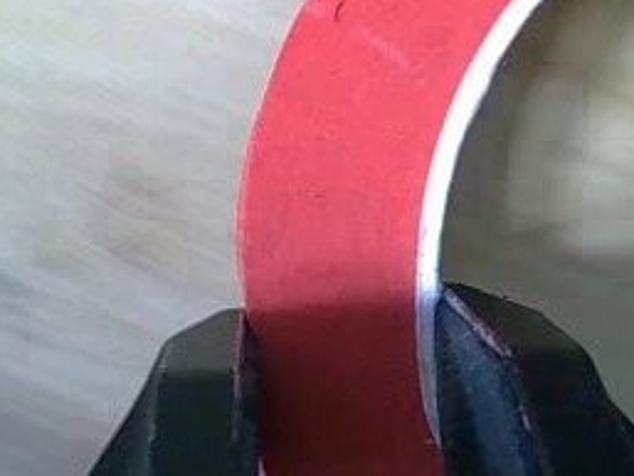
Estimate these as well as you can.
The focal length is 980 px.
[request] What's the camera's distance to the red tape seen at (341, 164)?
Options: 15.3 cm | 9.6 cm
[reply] 9.6 cm
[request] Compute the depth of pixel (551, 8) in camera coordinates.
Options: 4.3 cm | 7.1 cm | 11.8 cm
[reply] 11.8 cm
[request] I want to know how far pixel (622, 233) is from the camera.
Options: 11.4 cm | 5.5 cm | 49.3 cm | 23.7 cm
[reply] 11.4 cm
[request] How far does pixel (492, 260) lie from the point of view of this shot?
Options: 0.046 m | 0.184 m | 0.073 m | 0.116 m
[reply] 0.116 m
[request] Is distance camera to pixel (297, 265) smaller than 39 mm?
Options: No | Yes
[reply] No
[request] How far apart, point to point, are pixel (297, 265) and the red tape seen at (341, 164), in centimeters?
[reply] 1.1 cm
